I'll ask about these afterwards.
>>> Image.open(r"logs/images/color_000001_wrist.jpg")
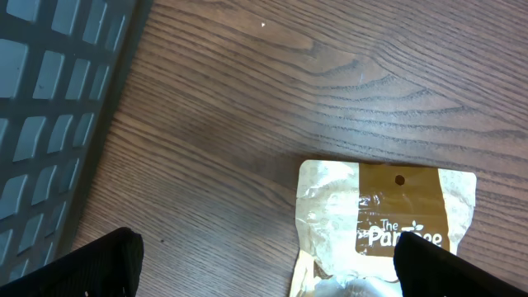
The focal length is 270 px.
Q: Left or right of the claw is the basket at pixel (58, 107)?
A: left
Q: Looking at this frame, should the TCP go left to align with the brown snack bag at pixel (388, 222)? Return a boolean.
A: False
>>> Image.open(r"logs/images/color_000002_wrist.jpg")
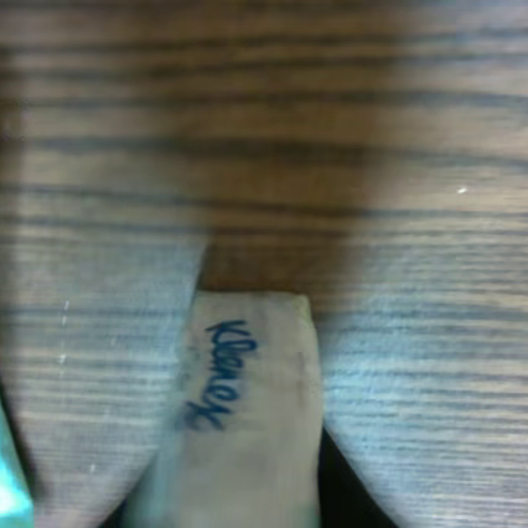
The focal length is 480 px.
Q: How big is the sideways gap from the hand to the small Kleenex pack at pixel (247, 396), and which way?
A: 2 millimetres left or so.
